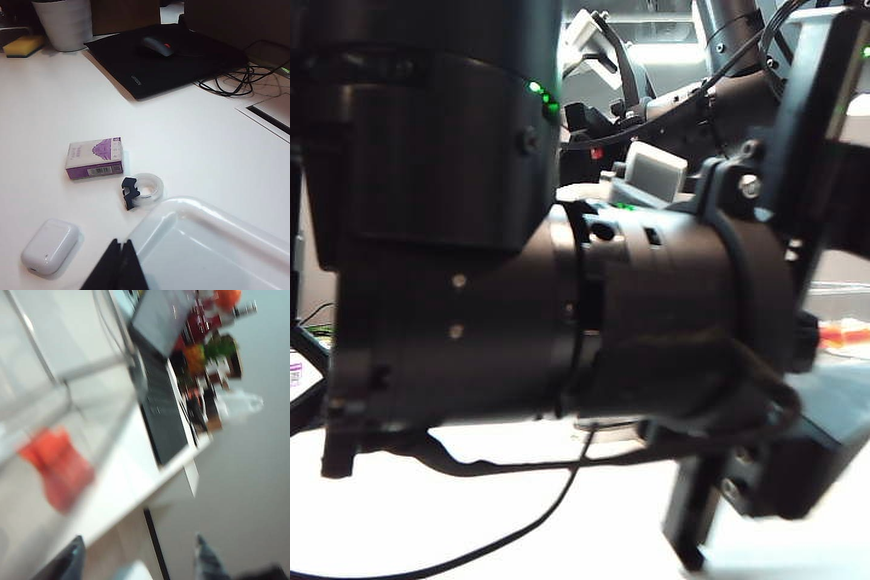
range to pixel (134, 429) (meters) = 0.36
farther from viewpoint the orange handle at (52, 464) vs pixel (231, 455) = pixel (231, 455)
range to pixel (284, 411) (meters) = 1.48
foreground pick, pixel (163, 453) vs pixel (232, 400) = pixel (163, 453)
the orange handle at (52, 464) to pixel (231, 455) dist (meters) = 1.50
